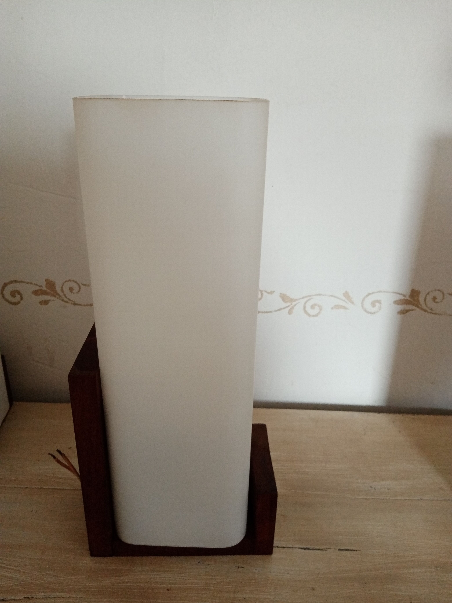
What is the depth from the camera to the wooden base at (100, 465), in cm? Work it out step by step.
Edges: (94, 324), (94, 556)
Actual size parallel to the image plane ≈ 20.8 cm
Size in the image = 556 - 324 = 232 px
Focal length ≈ 450 px
Distance from the camera = focal length * actual size / size in the image = 450 * 20.8 / 232 = 40.3 cm
